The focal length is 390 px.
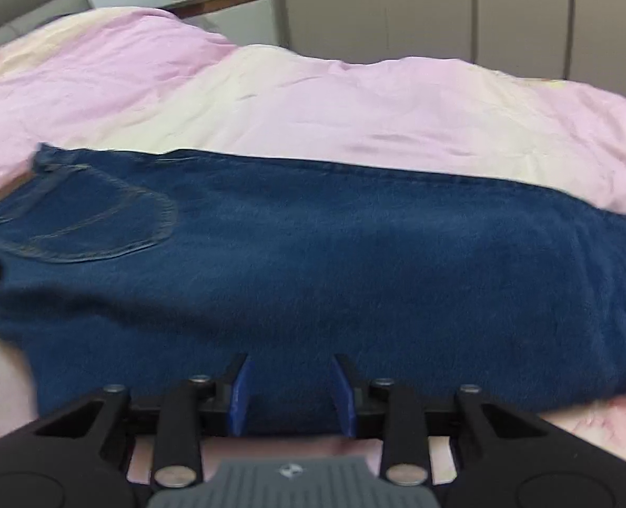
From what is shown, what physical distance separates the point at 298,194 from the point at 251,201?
0.113ft

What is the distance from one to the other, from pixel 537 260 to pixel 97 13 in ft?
2.97

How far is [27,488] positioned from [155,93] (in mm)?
610

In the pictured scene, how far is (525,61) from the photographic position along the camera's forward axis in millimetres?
1306

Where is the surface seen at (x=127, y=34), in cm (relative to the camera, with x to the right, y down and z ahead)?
(-36.8, -45.0, 64.2)

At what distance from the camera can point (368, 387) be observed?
0.327ft

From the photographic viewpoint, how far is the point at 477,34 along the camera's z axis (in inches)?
51.90

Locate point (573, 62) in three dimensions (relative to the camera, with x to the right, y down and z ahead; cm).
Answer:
(108.0, -79.8, 121.5)

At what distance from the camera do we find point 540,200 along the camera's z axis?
26.3cm

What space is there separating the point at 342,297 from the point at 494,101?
1.283 feet

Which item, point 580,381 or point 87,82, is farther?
point 87,82

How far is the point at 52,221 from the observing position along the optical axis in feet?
0.86

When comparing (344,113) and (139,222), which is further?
(344,113)

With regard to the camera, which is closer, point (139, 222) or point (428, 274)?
point (428, 274)

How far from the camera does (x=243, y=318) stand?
0.19 m

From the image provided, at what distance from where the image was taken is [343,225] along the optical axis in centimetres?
24.3

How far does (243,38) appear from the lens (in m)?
1.27

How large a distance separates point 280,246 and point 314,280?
1.47 inches

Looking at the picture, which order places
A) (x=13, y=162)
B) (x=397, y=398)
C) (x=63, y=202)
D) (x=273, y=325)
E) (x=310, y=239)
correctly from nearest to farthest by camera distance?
(x=397, y=398), (x=273, y=325), (x=310, y=239), (x=63, y=202), (x=13, y=162)

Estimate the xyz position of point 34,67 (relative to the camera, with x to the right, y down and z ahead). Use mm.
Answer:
(-522, -363, 545)

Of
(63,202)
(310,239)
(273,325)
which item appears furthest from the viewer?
(63,202)

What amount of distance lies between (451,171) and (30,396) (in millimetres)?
351

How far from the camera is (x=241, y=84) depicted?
0.53m
